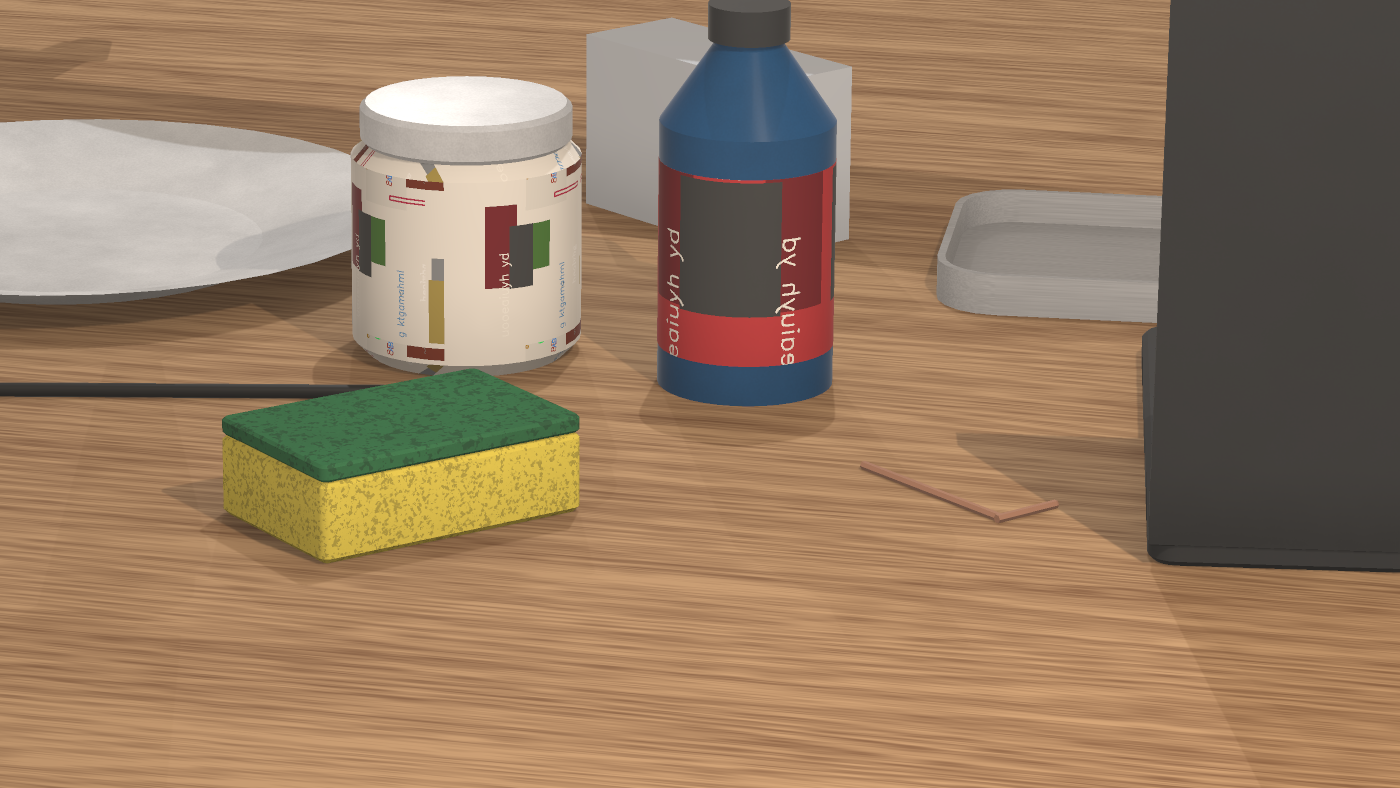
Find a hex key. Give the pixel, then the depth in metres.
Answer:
[959,500], 1.894 metres

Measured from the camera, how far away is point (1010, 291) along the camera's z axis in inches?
83.24

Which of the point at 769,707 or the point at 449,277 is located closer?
the point at 769,707

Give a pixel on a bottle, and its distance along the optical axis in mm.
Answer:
(746, 219), 1982 mm

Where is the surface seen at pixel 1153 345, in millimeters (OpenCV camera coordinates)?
(168, -18, 2040)

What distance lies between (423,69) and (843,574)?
708 mm

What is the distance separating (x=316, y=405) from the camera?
6.179 ft

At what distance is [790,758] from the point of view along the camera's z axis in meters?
1.665

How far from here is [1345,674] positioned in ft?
5.708

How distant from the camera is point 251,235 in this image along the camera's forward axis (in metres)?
2.200

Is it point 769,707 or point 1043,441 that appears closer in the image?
point 769,707

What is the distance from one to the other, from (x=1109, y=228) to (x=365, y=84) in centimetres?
39.4

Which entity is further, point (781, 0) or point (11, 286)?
point (11, 286)

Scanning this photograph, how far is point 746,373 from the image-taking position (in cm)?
199.9

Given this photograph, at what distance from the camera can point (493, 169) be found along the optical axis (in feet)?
6.595

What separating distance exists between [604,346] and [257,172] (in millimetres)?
250

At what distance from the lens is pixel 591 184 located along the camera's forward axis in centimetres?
226.2

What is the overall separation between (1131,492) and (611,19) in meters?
0.723

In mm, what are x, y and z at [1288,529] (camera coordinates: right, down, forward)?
(195, 45, 1828)
